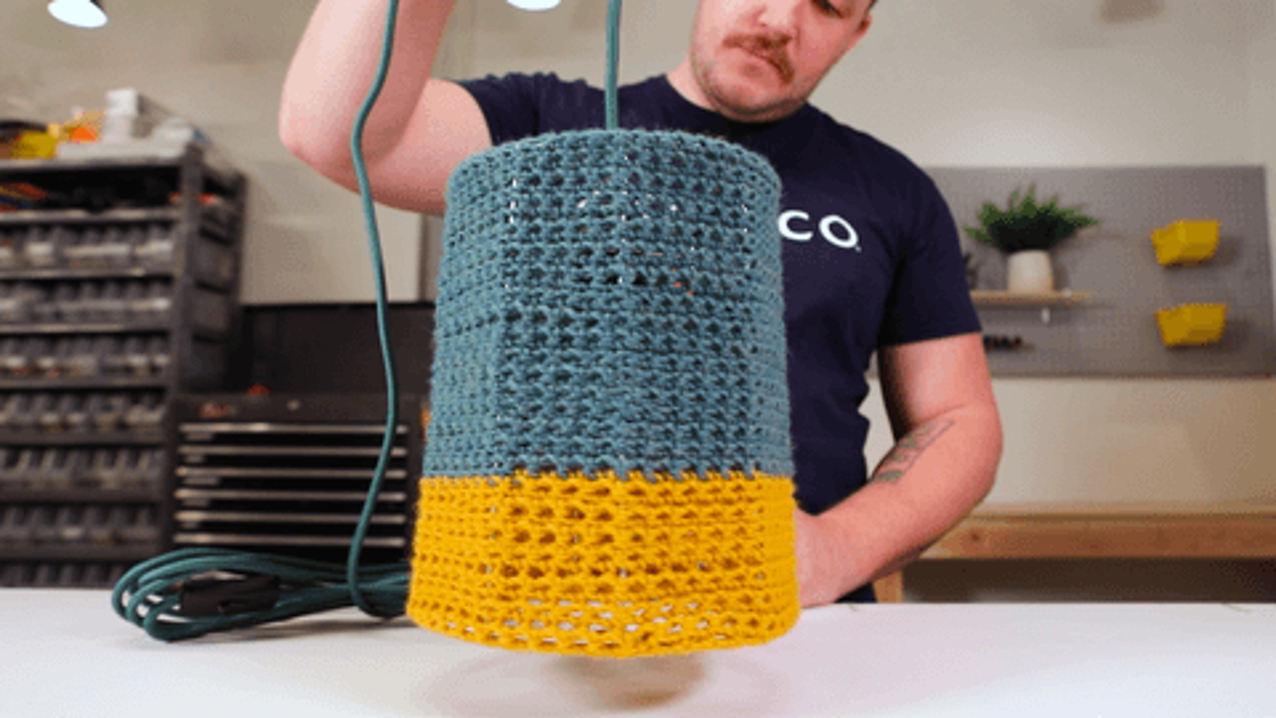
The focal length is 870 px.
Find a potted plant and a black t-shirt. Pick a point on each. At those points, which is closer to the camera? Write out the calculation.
Potted plant: at (1027, 238), depth ≈ 212.6 cm
Black t-shirt: at (830, 251), depth ≈ 74.6 cm
Depths: 74.6 < 212.6
Closer to the camera: black t-shirt
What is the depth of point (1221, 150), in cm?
219.2
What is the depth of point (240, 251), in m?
2.404
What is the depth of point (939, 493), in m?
0.752
